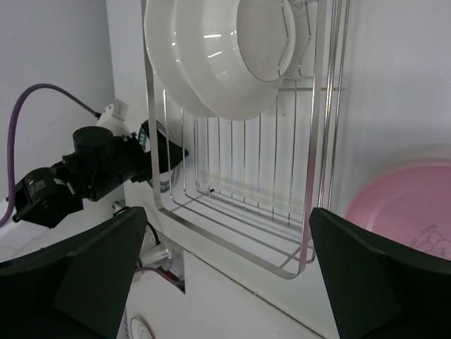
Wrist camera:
Q1. In gripper-forward terms, how far away is the pink plate at (409, 212) from the tips in cm?
A1. 8.4 centimetres

Q2. How far sideways must you move the gripper to be aligned with the pink plate at (409, 212) in cm?
A2. 20.3 centimetres to the right

Q3. Compared with the jaws, is the white plates at (212, 63) on the left or the right?
A3. Left

